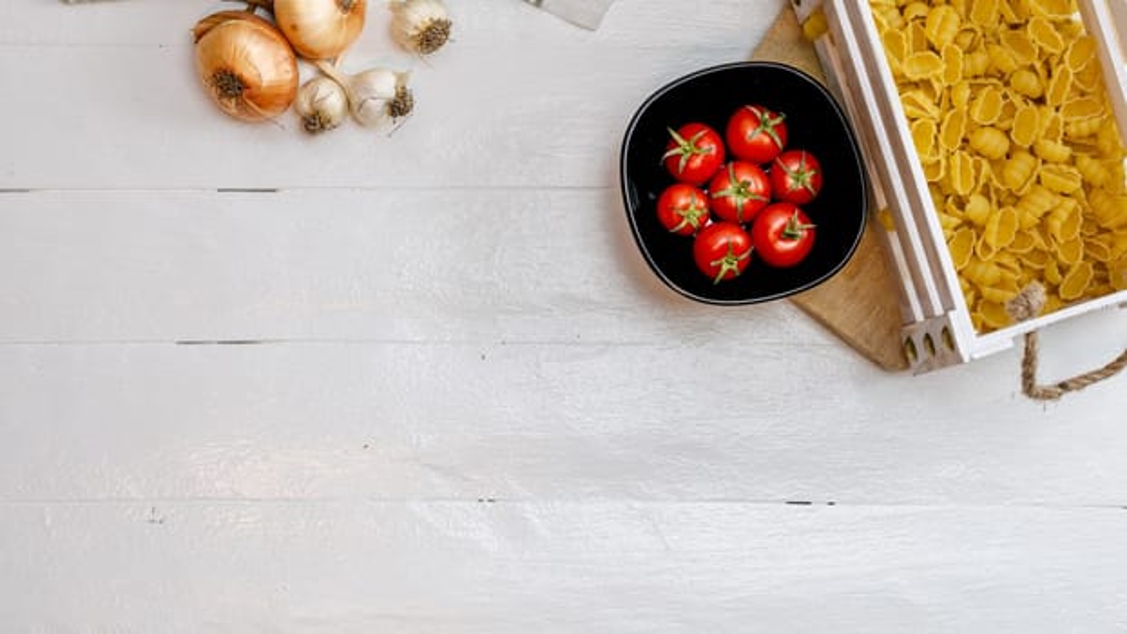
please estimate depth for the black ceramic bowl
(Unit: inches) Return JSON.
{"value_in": 40.3}
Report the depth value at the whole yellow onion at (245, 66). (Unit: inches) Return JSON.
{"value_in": 38.6}
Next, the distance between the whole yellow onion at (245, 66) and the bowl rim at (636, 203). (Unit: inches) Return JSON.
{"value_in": 10.0}
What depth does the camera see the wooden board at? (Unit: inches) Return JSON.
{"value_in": 40.6}
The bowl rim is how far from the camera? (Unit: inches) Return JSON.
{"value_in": 39.8}
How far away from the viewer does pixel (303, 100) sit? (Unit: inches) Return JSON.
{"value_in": 40.1}
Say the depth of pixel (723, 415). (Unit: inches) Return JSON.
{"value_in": 41.3}
